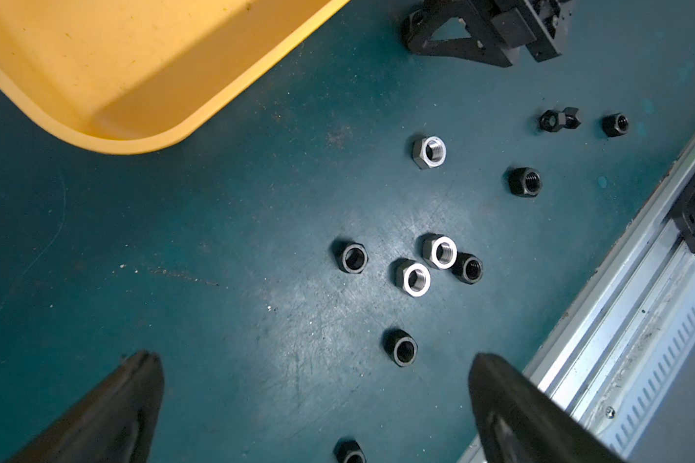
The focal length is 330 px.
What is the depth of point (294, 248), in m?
0.238
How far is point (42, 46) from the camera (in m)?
0.198
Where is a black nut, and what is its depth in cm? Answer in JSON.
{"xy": [525, 180], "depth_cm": 30.2}
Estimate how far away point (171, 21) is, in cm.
22.0
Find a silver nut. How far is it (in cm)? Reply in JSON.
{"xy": [414, 280], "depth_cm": 26.3}
